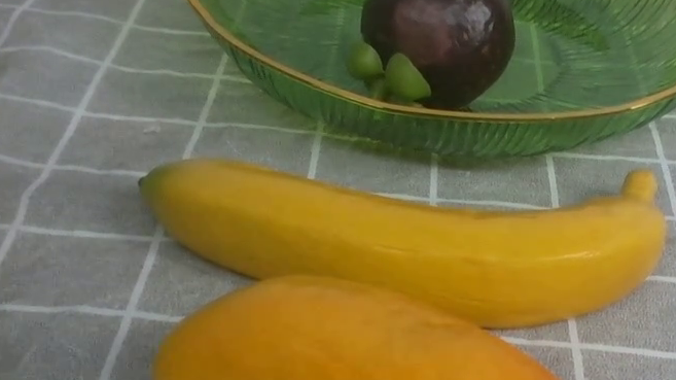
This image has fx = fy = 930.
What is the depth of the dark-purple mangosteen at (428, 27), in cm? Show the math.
Actual span ≈ 6.3 cm
Edge pixels: (362, 9), (513, 50)
Span in the image = sqrt((513 - 362)^2 + (50 - 9)^2) = 156 px
Depth = focal length * actual span / span in the image = 930 * 6.3 / 156 = 37.6 cm
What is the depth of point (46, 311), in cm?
29.6
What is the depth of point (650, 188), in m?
0.348
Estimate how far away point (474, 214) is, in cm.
30.2
